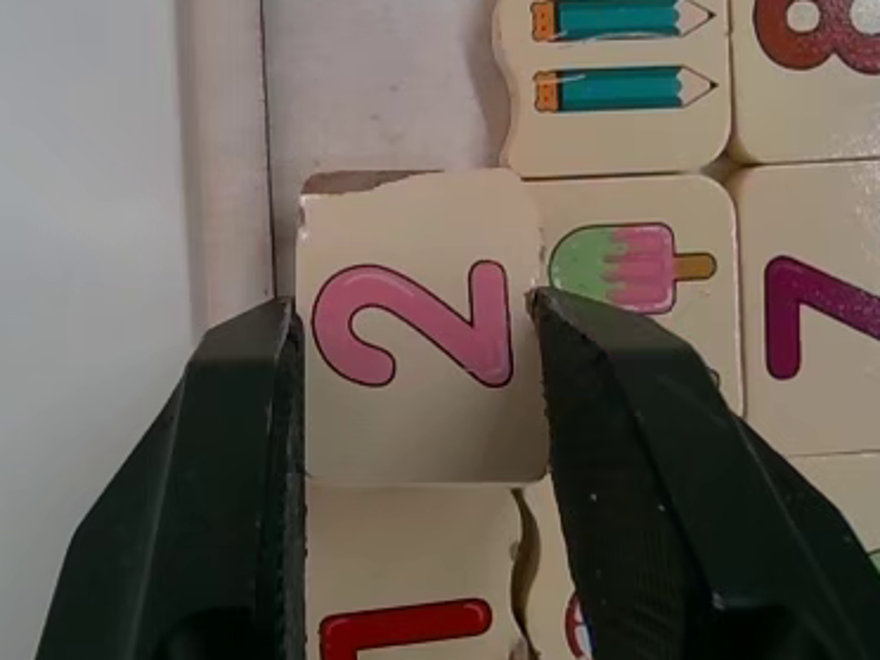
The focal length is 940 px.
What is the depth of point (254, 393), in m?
0.07
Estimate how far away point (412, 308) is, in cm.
9.6
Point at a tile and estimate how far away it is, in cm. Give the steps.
Pixel: (611, 48)
Endpoints: (494, 30), (724, 21)
Apparent span = √((724 − 494)² + (30 − 21)²) = 230 px
True span ≈ 2.7 cm
Distance from the camera = focal length × true span / apparent span = 940 × 2.7 / 230 = 11.0 cm
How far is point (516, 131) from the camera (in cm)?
11.1
